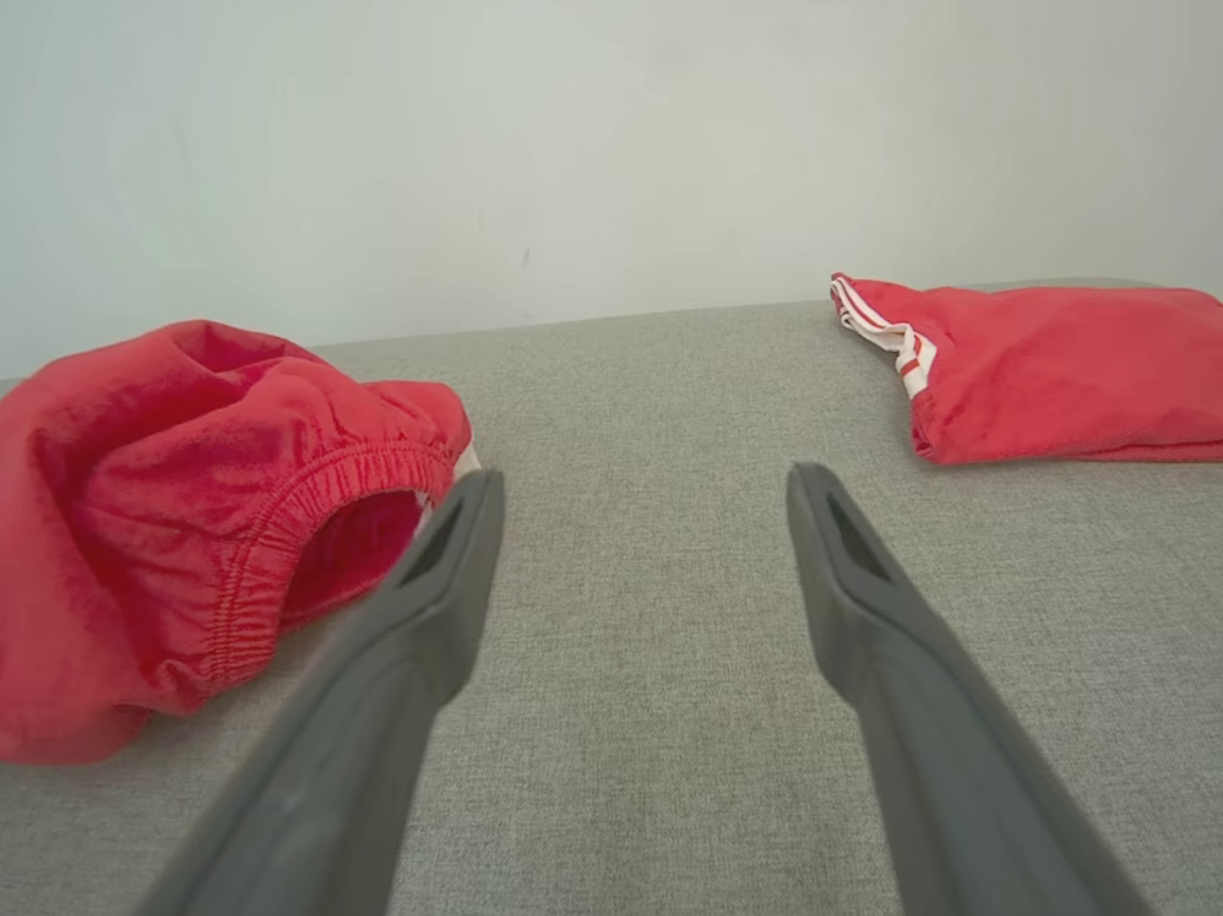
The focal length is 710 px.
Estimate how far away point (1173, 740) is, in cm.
20.5
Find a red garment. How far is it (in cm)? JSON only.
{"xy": [1052, 374], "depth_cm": 31.1}
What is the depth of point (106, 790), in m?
0.221
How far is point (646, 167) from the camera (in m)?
0.589
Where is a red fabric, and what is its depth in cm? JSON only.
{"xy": [190, 478], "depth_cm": 21.5}
